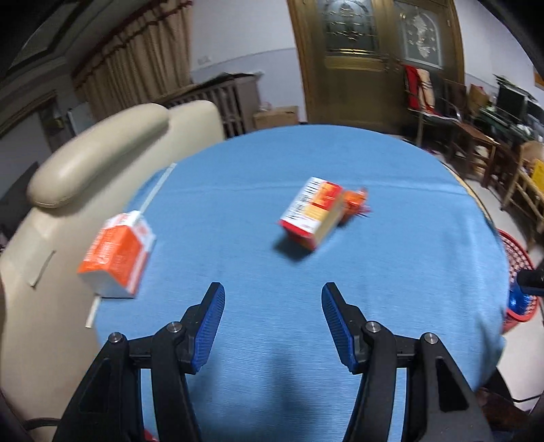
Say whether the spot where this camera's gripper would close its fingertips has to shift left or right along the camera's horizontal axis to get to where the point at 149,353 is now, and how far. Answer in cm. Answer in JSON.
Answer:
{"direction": "left", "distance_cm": 4.8}

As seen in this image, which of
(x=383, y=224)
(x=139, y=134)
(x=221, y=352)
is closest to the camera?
(x=221, y=352)

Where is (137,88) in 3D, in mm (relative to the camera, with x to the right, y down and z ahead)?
(-2099, -2259, 2155)

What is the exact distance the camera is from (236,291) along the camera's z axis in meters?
0.249

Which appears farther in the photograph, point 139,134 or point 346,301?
point 139,134

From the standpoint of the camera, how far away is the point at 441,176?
14.13 inches

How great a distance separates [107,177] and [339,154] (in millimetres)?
611

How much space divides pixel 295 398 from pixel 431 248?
26.1 centimetres

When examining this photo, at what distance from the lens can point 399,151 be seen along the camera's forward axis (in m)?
0.464

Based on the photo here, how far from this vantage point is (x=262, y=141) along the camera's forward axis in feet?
2.045

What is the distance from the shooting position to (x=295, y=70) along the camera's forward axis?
191.9 cm

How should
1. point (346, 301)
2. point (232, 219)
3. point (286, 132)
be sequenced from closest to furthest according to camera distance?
point (346, 301), point (232, 219), point (286, 132)

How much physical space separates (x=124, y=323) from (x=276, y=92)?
2.729 m

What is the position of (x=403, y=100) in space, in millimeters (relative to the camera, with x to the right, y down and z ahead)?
(1653, -1676, 1838)

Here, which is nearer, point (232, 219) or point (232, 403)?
point (232, 403)

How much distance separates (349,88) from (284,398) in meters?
2.823

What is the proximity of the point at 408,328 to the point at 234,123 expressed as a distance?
7.305ft

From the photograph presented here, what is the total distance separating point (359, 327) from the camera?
75mm

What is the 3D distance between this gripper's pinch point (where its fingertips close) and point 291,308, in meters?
0.106

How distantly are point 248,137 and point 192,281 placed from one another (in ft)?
1.919

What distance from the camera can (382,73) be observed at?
1689 millimetres

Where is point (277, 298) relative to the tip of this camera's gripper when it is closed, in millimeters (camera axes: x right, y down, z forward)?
(8, 40, 104)

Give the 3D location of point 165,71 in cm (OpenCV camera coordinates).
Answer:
(-150.4, -229.2, 198.5)

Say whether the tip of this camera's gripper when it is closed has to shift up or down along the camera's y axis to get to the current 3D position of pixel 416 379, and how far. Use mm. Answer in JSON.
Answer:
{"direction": "down", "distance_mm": 19}

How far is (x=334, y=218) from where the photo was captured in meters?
0.264

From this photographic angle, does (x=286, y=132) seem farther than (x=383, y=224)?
Yes

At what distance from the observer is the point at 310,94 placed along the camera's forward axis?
2.115m
